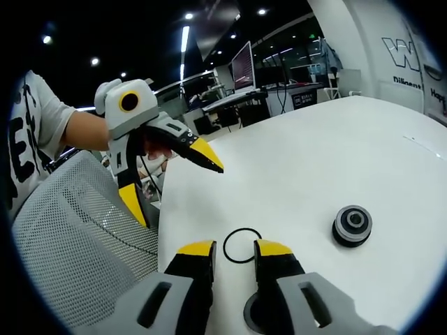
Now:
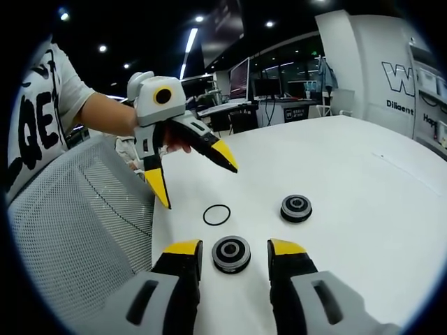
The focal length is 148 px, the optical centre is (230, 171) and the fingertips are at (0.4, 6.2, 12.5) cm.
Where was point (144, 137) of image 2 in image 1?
[118, 151]
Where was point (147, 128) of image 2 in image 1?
[120, 140]
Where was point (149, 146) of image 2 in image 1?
[122, 160]
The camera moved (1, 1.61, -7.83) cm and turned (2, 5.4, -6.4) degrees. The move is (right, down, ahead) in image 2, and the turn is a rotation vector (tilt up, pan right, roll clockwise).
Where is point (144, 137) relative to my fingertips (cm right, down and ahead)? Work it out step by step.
Match in image 1: (118, 151)
Lens distortion: too large to triangulate
Estimated depth: about 17.5 cm
Right of the camera: about -11.7 cm
Down from the camera: about -4.6 cm
Offset = (right, down, depth) - fingertips = (-11.7, -4.6, 17.5) - (0.4, 6.2, 12.5) = (-12.1, -10.8, 5.0) cm
Would closing now pinch that exact spot? no
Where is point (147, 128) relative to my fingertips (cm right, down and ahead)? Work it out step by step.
Match in image 1: (120, 140)
Lens distortion: too large to triangulate
Estimated depth: about 18.4 cm
Right of the camera: about -12.0 cm
Down from the camera: about -6.2 cm
Offset = (right, down, depth) - fingertips = (-12.0, -6.2, 18.4) - (0.4, 6.2, 12.5) = (-12.4, -12.4, 5.9) cm
Would closing now pinch that exact spot? no
